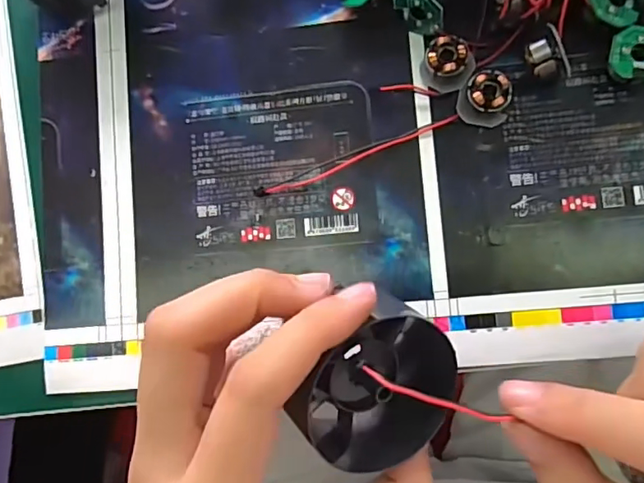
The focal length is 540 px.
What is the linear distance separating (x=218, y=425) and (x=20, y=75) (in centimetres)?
19.4

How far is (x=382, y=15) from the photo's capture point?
0.22 metres

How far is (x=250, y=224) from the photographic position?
0.22 metres

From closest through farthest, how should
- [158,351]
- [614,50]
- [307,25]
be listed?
[158,351], [614,50], [307,25]

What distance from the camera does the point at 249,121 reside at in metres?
0.23

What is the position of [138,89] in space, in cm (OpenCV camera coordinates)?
(-8.0, -6.6, 23.5)

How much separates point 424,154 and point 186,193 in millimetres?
100

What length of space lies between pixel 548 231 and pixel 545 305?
29 mm

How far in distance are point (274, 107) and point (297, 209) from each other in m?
0.04

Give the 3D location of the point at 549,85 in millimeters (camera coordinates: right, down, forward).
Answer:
(91, -62, 213)

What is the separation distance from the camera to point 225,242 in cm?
22.2

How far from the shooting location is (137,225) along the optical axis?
22.9cm

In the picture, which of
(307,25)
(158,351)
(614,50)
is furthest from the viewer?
(307,25)

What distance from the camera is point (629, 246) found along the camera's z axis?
20.1 cm

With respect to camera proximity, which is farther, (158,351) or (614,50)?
(614,50)

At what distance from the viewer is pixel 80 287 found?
228 millimetres

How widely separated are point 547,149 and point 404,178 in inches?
2.23

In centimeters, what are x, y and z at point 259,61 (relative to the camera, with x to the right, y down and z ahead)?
(-2.6, -7.6, 22.7)

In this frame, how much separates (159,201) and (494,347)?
149 mm

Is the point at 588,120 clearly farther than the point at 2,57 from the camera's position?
No

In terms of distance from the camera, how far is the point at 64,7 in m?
0.24

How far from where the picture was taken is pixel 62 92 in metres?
0.24

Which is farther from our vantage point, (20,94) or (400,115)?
(20,94)
